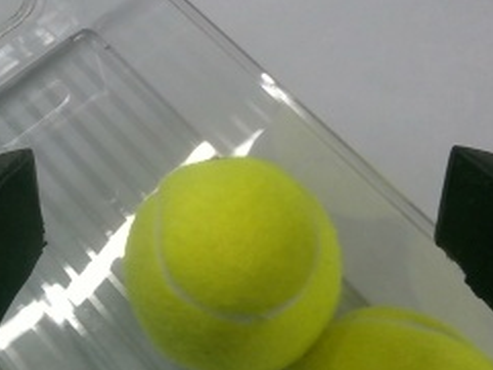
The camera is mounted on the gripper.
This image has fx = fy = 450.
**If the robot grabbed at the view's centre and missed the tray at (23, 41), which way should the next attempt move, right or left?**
left

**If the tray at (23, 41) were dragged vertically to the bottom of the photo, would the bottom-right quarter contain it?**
no

